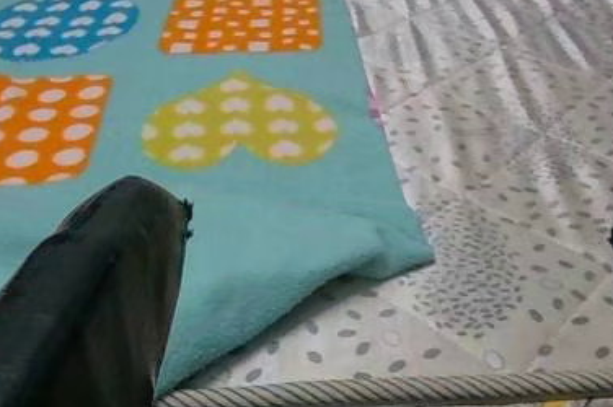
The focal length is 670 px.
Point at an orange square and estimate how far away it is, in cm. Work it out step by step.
Position in the image: (211, 20)
Opposite edges: (164, 22), (319, 19)
Span in pixels = sqrt((319 - 164)^2 + (22 - 19)^2) = 155 px
True span ≈ 13.9 cm
Depth = focal length * true span / span in pixels = 670 * 13.9 / 155 = 60.1 cm
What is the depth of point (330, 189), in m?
0.404
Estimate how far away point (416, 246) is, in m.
0.360
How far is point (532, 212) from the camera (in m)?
0.404
